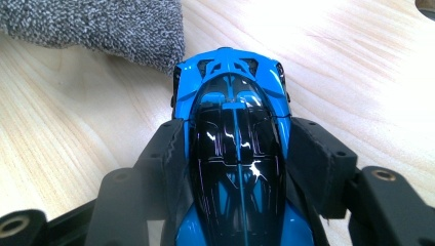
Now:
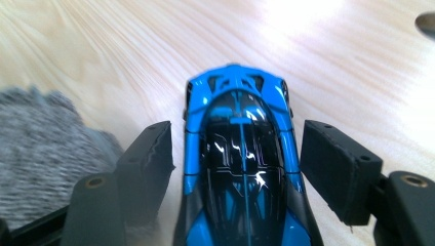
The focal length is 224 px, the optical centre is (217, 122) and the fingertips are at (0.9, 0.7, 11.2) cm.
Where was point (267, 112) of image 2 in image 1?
[262, 97]
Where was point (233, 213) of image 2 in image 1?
[227, 207]
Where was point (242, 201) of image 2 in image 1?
[237, 193]
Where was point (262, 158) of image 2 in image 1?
[258, 146]
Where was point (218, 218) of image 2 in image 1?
[210, 213]
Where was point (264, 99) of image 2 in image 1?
[258, 84]
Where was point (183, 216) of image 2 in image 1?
[172, 212]
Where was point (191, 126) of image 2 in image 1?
[179, 114]
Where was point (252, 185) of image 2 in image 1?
[248, 175]
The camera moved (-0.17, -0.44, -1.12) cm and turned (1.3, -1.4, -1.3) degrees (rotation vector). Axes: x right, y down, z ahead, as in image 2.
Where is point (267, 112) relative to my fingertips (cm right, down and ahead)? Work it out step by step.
Same point in image 1: (262, 97)
Lens distortion: small
With the camera's turn undone = (262, 97) rotated by (-1.3, 1.4, 1.3) degrees = (268, 103)
Disparity in y = 103 - 112 = -9 px, too small to triangulate
Depth ~ 13.2 cm
Right of the camera = (x - centre x) * depth / focal length = (267 - 217) * 13.2 / 224 = 2.9 cm
Down from the camera = (y - centre y) * depth / focal length = (112 - 122) * 13.2 / 224 = -0.6 cm
From the fingertips = (right, down, depth) - fingertips = (2.9, -0.6, 13.2) - (0.9, 0.7, 11.2) = (2.0, -1.3, 2.0) cm
Between the fingers? no
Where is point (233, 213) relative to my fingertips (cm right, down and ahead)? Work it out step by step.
Same point in image 1: (227, 207)
Lens distortion: small
With the camera's turn undone = (227, 207) rotated by (-1.3, 1.4, 1.3) degrees = (231, 213)
Disparity in x = 231 - 233 = -2 px, too small to triangulate
Depth ~ 10.0 cm
Right of the camera = (x - centre x) * depth / focal length = (233 - 217) * 10.0 / 224 = 0.7 cm
Down from the camera = (y - centre y) * depth / focal length = (213 - 122) * 10.0 / 224 = 4.1 cm
From the fingertips = (right, down, depth) - fingertips = (0.7, 4.1, 10.0) - (0.9, 0.7, 11.2) = (-0.2, 3.4, -1.2) cm
Between the fingers? no
